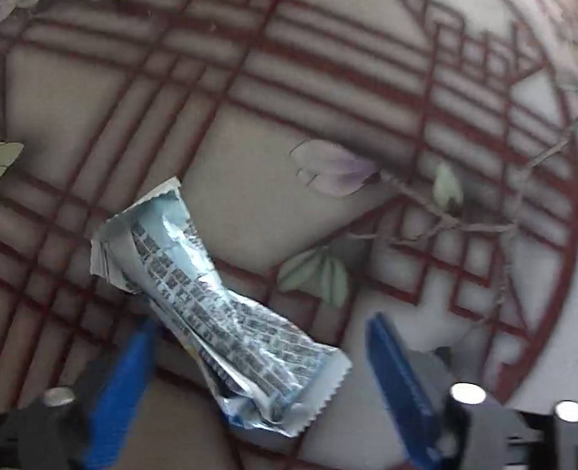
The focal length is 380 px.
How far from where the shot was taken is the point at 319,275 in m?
0.139

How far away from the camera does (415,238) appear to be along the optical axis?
0.483ft

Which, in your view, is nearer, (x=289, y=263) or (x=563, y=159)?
(x=289, y=263)

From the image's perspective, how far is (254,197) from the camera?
0.143m

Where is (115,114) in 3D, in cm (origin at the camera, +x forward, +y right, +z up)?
(14.3, -7.3, 5.1)

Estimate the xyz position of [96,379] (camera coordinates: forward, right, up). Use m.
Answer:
(0.081, -0.047, -0.036)

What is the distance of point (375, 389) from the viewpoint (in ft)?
0.434

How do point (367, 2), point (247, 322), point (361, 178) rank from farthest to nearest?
point (367, 2)
point (361, 178)
point (247, 322)

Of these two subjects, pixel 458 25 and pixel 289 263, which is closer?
pixel 289 263

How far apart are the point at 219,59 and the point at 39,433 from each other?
0.156 meters

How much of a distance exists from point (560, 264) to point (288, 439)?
151 mm

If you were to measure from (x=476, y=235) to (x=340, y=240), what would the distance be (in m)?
0.063

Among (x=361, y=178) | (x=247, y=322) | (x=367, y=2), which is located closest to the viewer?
(x=247, y=322)

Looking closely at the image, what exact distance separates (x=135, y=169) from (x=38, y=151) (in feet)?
0.161

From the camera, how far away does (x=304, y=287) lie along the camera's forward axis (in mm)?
138

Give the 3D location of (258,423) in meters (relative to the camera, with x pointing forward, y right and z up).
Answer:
(0.107, -0.008, -0.058)

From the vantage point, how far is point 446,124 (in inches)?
6.39

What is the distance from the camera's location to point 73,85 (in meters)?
0.144

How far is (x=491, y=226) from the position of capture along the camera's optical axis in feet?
0.504

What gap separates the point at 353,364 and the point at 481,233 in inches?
3.12

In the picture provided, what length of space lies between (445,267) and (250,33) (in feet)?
0.446

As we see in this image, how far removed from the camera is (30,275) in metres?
0.124

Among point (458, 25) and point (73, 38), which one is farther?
point (458, 25)
